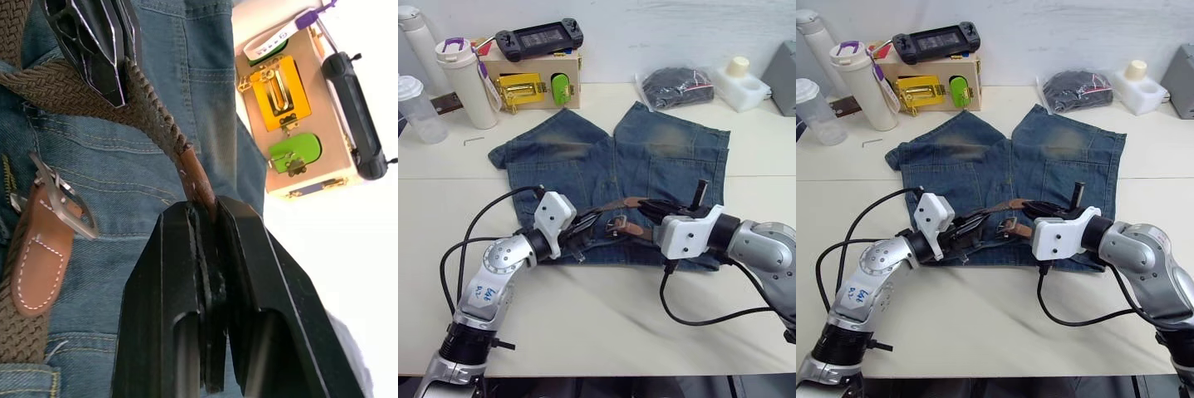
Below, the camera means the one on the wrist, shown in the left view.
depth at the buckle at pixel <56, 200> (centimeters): 15
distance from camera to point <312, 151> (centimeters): 52
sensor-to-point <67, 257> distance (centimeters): 16
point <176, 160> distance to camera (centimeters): 10
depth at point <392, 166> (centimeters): 59
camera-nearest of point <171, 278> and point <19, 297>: point <171, 278>
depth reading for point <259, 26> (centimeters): 52
